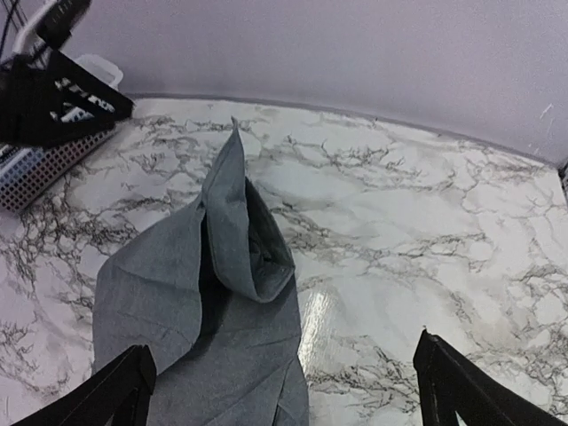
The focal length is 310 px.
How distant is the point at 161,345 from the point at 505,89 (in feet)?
1.776

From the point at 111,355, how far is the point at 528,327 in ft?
1.459

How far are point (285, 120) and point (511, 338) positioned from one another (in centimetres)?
43.1

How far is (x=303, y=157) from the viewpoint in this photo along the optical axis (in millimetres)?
415

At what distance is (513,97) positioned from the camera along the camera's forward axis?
34.4cm

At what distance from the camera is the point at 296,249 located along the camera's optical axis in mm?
335

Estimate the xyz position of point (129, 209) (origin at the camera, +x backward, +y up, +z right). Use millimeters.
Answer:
(-390, 1, -204)

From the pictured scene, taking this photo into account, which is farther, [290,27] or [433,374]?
[290,27]

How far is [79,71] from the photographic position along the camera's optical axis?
16.7 cm

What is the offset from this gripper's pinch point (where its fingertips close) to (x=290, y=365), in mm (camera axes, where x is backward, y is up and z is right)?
(-157, -87, 11)

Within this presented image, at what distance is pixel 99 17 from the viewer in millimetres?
443

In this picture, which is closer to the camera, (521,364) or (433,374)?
(433,374)

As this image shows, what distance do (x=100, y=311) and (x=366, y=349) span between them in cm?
27.0

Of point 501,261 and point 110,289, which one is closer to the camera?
point 110,289

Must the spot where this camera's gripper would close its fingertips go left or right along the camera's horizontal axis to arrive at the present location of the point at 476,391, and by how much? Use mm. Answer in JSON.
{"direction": "right", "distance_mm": 50}

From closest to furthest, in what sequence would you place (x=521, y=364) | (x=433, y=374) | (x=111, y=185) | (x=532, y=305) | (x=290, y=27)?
(x=433, y=374), (x=521, y=364), (x=532, y=305), (x=290, y=27), (x=111, y=185)

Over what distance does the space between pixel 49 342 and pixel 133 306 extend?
0.169m

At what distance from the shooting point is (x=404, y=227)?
0.338 meters

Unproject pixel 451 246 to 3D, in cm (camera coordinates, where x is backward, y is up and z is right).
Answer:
(-31.8, -4.2, 20.5)

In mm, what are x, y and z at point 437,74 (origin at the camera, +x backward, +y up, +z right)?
(-373, 198, 233)

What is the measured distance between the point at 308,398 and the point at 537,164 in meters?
0.493

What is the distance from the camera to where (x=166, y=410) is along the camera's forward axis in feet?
0.760

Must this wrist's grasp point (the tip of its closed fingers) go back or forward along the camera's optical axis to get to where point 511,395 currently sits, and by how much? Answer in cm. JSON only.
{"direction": "back", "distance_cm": 4.2}

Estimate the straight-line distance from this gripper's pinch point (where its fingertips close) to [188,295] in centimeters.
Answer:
15.9

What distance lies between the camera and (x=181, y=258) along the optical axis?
23.4 centimetres

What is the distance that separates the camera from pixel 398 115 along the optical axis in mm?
459

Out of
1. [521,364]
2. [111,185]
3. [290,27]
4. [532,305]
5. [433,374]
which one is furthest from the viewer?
[111,185]
